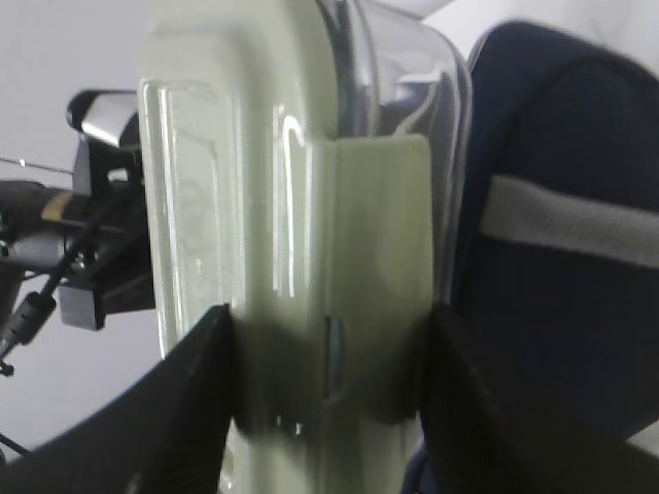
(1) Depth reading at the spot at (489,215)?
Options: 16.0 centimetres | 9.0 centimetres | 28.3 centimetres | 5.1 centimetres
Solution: 16.0 centimetres
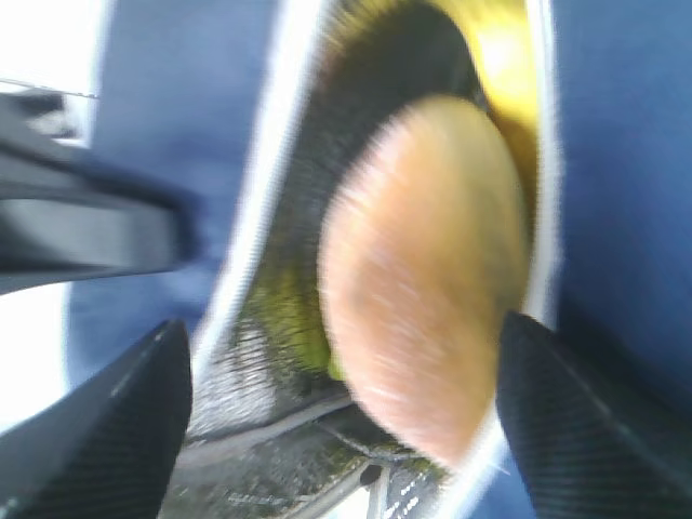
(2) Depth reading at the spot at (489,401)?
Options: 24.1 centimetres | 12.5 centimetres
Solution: 12.5 centimetres
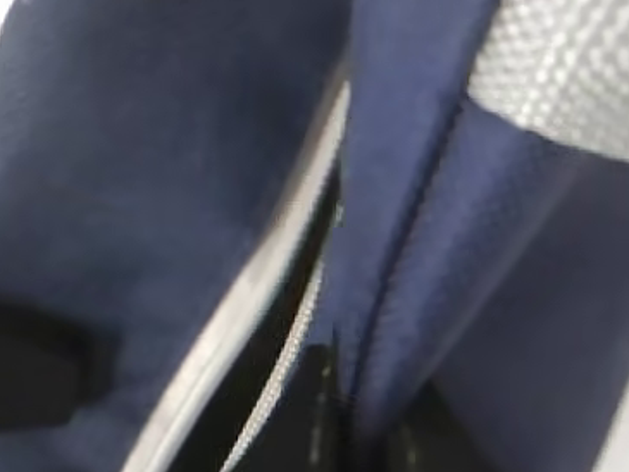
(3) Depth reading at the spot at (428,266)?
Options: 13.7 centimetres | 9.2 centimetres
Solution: 9.2 centimetres
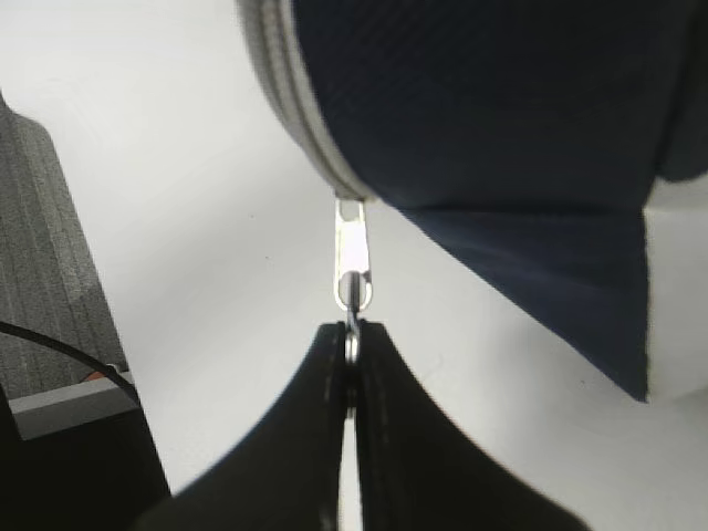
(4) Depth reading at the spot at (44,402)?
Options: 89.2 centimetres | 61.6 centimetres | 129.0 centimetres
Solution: 61.6 centimetres
